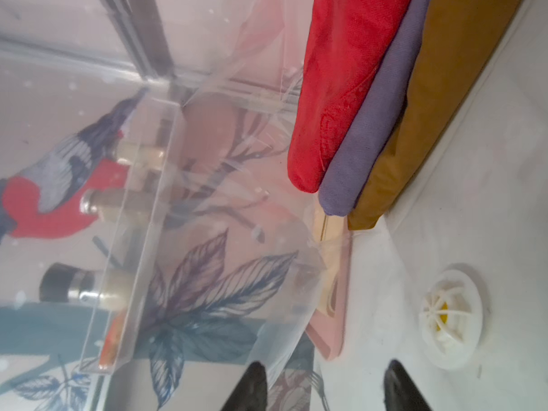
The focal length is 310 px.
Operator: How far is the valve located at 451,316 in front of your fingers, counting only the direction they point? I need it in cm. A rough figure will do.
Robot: 9 centimeters
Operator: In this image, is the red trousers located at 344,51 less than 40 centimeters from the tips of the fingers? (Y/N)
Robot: Y
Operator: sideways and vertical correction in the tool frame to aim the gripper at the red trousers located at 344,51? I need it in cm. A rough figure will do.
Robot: 2 centimeters to the right, 8 centimeters up
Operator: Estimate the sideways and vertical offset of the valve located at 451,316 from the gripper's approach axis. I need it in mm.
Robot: 84 millimeters to the right, 65 millimeters down
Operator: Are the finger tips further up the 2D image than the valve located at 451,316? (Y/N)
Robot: N
